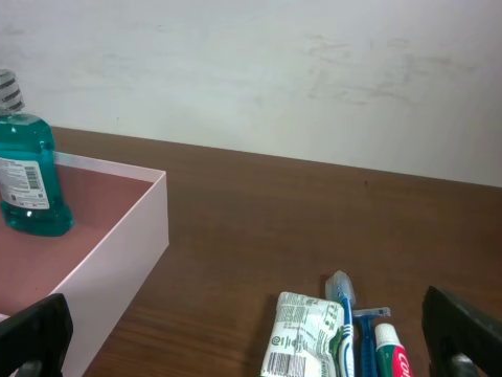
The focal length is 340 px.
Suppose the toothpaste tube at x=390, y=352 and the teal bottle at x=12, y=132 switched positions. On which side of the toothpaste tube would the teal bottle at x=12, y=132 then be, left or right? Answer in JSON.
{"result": "right"}
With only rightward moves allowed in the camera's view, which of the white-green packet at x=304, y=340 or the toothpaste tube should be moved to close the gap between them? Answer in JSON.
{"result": "the white-green packet"}
